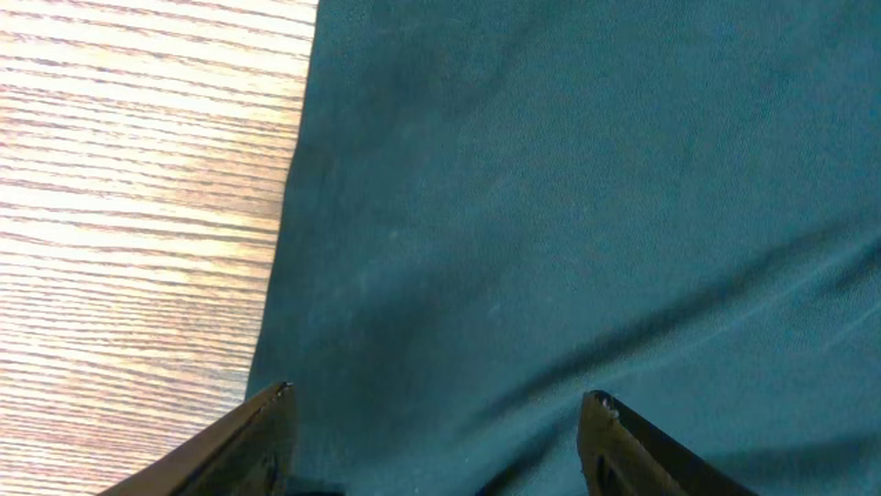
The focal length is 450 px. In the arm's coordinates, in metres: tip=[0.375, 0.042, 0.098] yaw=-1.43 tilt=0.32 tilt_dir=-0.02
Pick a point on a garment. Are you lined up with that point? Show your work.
Garment: pixel (582, 214)
Where the gripper would land: (427, 291)
Offset right in the picture ≈ 0.069 m
Offset up in the picture ≈ 0.035 m
Picture right, in the arm's axes = (cos(yaw), sin(yaw)) = (cos(-1.43), sin(-1.43)) = (0.140, -0.990)
Picture up, in the arm's axes = (-sin(yaw), cos(yaw)) = (0.990, 0.140)
Move = offset right * picture right + offset up * picture up = 0.069 * (0.140, -0.990) + 0.035 * (0.990, 0.140) = (0.044, -0.063) m
Goal = tip + move = (0.375, 0.042) + (0.044, -0.063) = (0.419, -0.021) m
Length of the move = sqrt(0.044^2 + (-0.063)^2) = 0.077 m
Lined up (within 0.02 m)? 0.077 >= 0.02, so no
